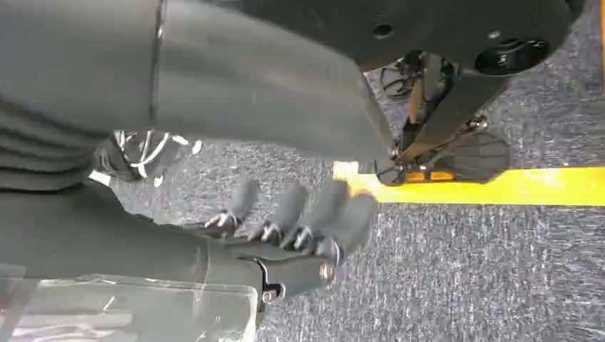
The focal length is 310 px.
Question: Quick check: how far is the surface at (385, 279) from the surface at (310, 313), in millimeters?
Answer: 177mm.

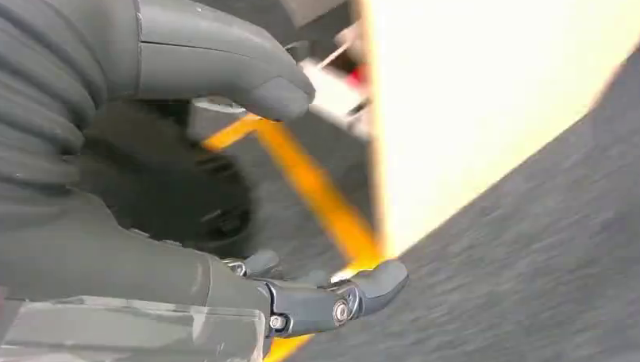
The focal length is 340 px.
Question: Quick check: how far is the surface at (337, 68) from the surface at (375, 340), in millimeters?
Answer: 618mm.

